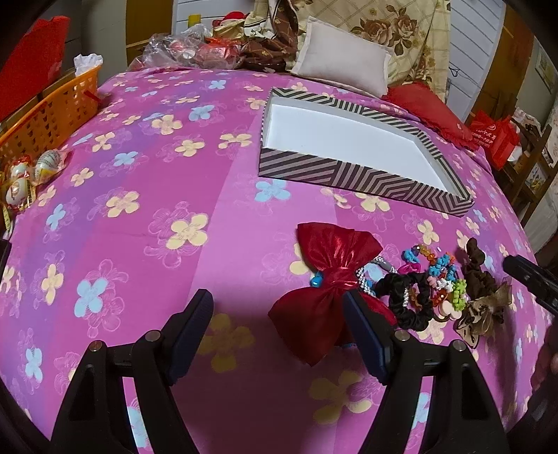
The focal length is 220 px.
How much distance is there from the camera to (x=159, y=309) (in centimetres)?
13.0

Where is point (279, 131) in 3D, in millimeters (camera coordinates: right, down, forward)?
(1, -140, 295)

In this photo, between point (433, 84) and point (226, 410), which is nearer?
point (226, 410)

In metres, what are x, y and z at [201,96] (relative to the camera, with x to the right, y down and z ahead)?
(-0.159, -0.270, 0.367)

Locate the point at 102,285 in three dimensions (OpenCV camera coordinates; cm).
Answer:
(-14.6, 4.6, 12.8)

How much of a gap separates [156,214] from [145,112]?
28.7cm

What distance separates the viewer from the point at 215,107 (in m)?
0.301

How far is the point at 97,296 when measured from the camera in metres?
0.122

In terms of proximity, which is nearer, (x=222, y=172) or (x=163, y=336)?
(x=163, y=336)

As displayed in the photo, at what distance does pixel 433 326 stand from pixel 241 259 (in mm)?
187

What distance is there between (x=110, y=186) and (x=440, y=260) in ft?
1.218

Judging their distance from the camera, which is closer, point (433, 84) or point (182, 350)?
point (182, 350)

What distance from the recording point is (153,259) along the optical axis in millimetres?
152

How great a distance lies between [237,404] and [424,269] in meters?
0.210

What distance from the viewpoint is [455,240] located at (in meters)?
0.225

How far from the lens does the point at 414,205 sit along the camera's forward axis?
0.247m

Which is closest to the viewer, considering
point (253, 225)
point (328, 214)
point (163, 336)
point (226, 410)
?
point (163, 336)

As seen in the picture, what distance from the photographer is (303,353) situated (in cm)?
11.3

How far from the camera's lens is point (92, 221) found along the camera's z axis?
16.1 cm

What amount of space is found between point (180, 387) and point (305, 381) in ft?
0.274

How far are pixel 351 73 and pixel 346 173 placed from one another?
29.30 inches

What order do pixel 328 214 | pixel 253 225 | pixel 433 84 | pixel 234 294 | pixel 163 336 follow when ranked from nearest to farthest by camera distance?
1. pixel 163 336
2. pixel 234 294
3. pixel 253 225
4. pixel 328 214
5. pixel 433 84

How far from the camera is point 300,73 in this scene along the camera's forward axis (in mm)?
688
